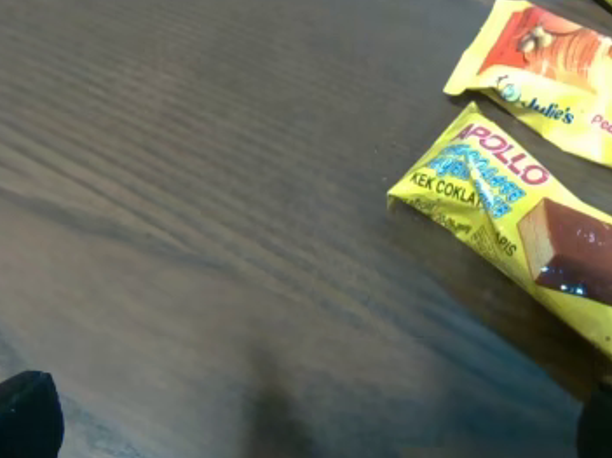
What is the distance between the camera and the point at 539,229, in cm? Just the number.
18.5

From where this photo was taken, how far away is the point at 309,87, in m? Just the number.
0.250

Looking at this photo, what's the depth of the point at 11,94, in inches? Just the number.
9.7

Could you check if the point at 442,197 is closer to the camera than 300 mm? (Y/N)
Y

